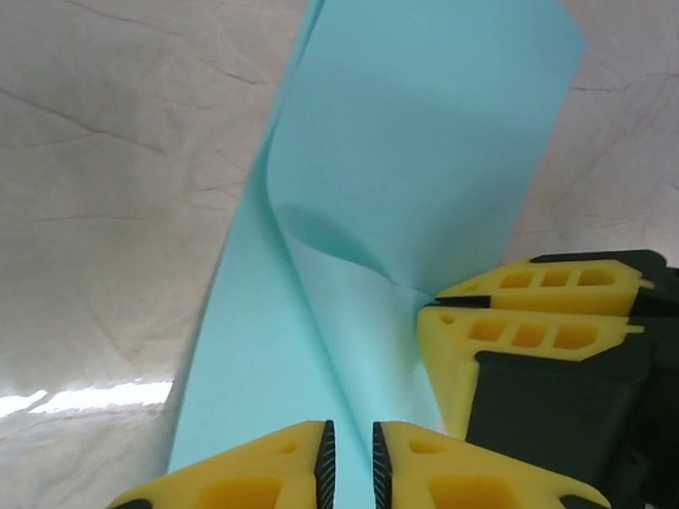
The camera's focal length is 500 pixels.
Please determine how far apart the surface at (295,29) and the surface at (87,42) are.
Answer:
4.8cm
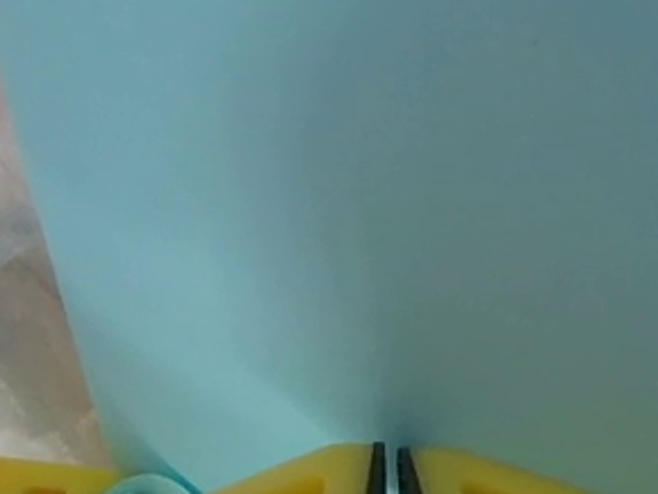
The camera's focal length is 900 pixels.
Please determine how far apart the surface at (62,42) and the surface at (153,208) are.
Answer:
2.1cm
